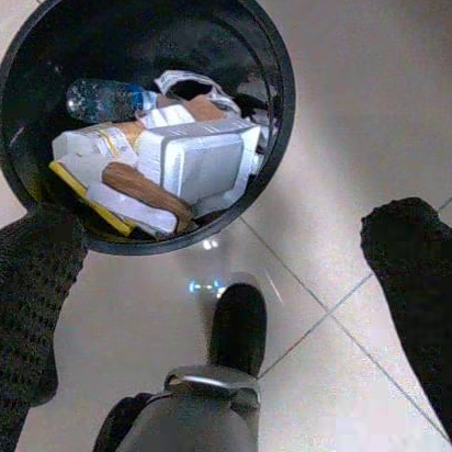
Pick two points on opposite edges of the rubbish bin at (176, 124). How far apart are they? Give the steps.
Physical span ≈ 27.0 cm
Edges: (22, 27), (268, 183)
Span in the image = √((268 - 22)² + (183 - 27)²) = 291 px
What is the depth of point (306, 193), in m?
0.602
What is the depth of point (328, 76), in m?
0.623
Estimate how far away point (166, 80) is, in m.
0.546
